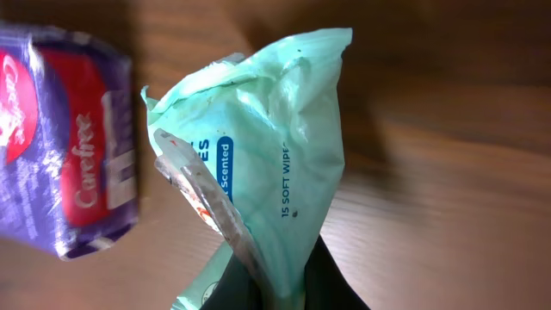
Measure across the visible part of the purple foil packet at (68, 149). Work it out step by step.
Physical size ≈ 12.2 cm
Edge pixels: (68, 33), (68, 258)
Size in pixels = 258 − 33 = 225 px
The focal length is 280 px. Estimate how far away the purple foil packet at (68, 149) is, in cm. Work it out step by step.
Distance from the camera = focal length × physical size ÷ size in pixels = 280 × 12.2 ÷ 225 = 15.2 cm
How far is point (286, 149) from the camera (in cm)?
8.1
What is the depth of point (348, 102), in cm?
13.2
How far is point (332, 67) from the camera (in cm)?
9.2
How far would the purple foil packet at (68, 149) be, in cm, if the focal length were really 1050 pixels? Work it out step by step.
Distance from the camera = focal length × physical size ÷ size in pixels = 1050 × 12.2 ÷ 225 = 56.9 cm
